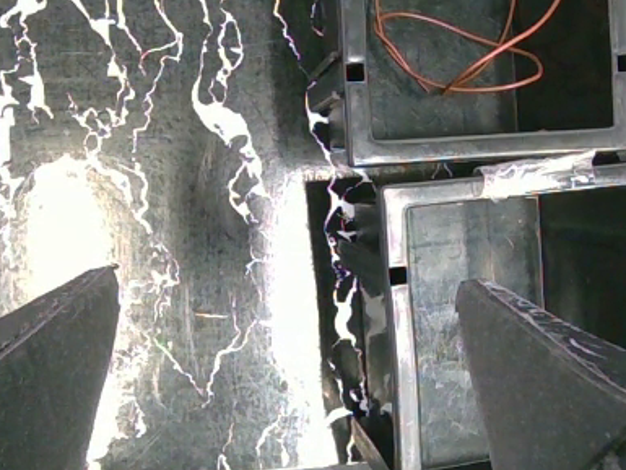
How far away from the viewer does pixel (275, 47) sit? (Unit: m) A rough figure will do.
0.30 meters.
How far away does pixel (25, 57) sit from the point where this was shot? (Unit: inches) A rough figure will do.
11 inches.
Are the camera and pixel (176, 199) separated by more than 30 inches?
No.
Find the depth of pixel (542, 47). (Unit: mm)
294 millimeters.
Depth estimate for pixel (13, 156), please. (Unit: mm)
286 millimeters.
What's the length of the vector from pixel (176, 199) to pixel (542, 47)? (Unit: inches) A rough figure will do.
7 inches.
